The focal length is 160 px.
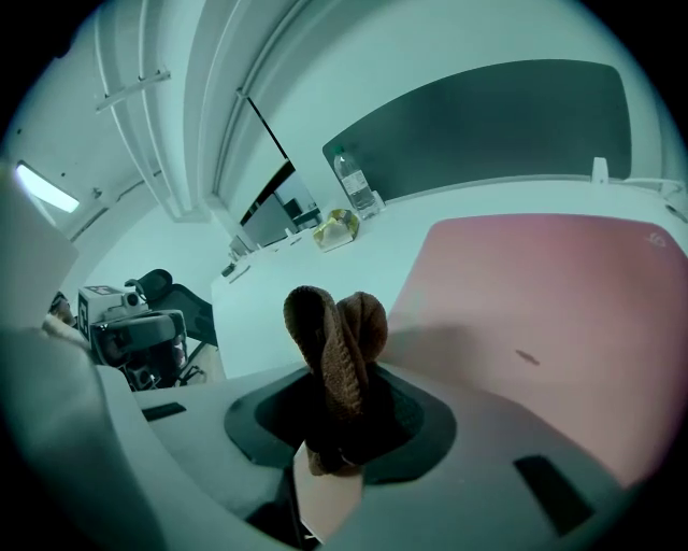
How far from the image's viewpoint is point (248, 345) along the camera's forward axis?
0.265 meters

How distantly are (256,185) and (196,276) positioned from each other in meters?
2.097

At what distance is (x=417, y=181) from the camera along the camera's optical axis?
37.3cm

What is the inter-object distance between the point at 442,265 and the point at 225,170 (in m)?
2.160

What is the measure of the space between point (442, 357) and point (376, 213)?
1.416 ft

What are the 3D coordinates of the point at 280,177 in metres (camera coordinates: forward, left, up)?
(1.175, 0.526, 0.853)

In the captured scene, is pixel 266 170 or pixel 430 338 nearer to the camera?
pixel 430 338

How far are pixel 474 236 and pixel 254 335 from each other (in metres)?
0.406

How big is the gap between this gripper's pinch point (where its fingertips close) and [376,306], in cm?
4.6

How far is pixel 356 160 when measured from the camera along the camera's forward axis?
41.6 cm

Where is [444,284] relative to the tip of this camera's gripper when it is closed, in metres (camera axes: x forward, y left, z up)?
(0.054, -0.118, 0.047)

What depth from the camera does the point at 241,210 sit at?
70.03 inches

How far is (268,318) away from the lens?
1.010ft

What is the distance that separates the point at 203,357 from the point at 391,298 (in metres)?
3.269

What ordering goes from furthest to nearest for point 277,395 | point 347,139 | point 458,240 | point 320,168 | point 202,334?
point 320,168 → point 202,334 → point 347,139 → point 458,240 → point 277,395

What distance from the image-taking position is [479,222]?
20.0 cm

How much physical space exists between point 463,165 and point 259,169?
1392 millimetres

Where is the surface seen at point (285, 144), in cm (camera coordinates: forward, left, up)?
(79.1, 35.1, 81.8)

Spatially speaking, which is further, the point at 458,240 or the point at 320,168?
the point at 320,168

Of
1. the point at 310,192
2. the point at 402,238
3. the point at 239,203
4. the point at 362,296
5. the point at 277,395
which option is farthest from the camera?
the point at 239,203

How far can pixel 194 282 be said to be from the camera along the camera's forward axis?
2175 mm

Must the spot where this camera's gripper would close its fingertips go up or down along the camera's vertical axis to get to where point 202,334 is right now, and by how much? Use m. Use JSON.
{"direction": "down", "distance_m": 0.200}

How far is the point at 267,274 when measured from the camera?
1.835 feet

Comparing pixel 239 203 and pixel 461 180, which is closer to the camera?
pixel 461 180

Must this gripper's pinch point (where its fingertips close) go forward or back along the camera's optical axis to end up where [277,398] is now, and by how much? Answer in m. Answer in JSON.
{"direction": "back", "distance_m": 0.046}

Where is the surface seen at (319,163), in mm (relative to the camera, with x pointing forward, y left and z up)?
(776, 128, 638)

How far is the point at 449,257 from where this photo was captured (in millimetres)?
185
